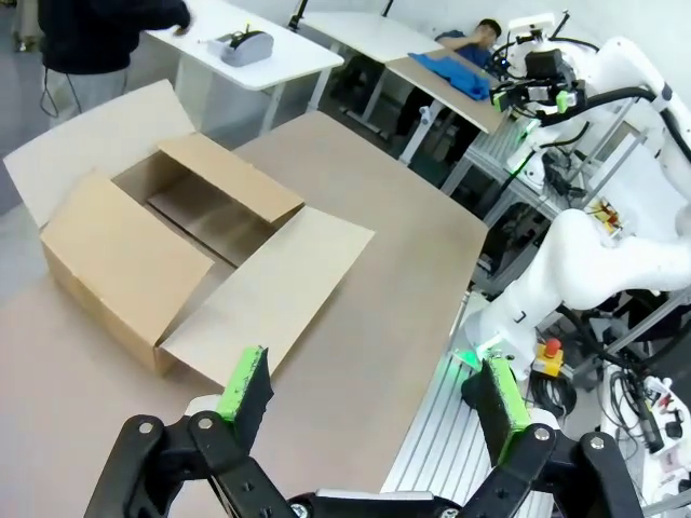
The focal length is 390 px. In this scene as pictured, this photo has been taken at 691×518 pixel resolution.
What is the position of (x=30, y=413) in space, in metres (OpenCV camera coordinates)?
(-0.416, 0.197, 0.369)

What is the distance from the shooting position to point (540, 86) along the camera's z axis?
19.52 inches

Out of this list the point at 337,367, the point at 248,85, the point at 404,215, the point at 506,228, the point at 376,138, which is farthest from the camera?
the point at 376,138

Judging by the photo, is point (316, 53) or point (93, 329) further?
point (316, 53)

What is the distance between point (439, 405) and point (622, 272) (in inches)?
18.18

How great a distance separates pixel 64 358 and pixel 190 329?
0.21 metres

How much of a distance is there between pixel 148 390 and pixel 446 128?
2726 mm

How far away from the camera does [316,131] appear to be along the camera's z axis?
100.1 centimetres

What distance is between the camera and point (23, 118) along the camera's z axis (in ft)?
3.94

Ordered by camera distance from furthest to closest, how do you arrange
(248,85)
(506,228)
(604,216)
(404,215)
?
1. (506,228)
2. (604,216)
3. (248,85)
4. (404,215)

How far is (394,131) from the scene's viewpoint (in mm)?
2858

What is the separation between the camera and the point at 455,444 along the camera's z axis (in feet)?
2.44

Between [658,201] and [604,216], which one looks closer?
[658,201]

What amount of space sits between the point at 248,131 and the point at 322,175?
146.4 centimetres

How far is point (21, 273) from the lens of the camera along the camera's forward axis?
123.3 centimetres

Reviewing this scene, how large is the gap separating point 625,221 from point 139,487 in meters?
2.03

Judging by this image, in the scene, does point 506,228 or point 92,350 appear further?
point 506,228

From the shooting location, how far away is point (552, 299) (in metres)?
0.76

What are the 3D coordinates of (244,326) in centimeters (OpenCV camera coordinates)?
(-12.2, 7.4, 45.8)

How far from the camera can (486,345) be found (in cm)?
86.6

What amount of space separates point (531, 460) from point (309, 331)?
556 mm

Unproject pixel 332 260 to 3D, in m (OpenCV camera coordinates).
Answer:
(-0.021, -0.006, 0.572)

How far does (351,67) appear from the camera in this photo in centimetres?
288.6
